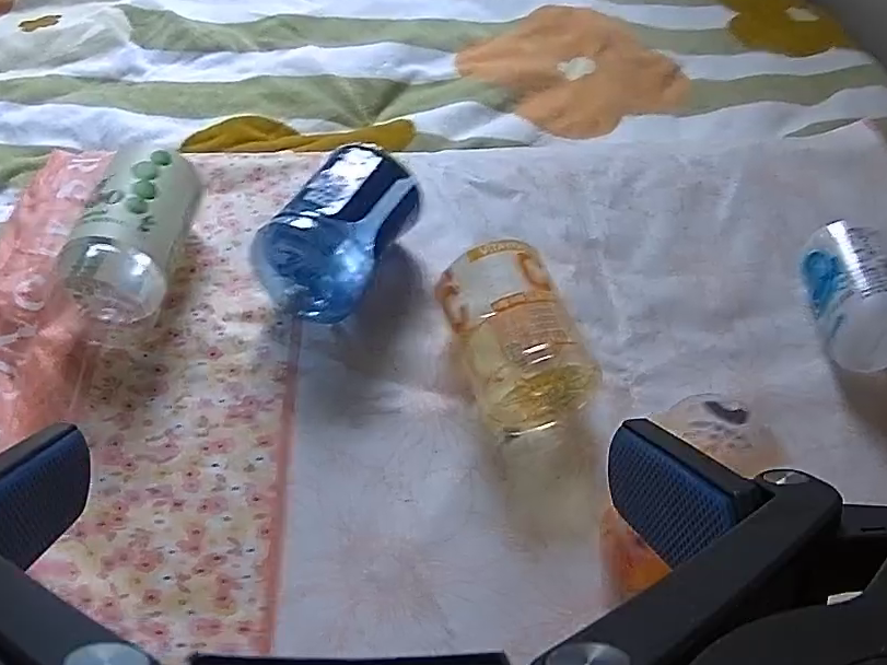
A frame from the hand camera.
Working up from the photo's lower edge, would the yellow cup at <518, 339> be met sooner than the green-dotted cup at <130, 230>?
yes

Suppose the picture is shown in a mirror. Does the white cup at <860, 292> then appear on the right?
no

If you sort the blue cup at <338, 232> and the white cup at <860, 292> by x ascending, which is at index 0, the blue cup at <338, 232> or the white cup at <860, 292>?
the blue cup

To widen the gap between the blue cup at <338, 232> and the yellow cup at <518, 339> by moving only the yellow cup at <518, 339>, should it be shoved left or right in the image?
right

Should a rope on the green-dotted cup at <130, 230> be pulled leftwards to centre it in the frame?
no

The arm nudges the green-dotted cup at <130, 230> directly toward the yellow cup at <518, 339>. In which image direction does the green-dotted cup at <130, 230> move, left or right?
right

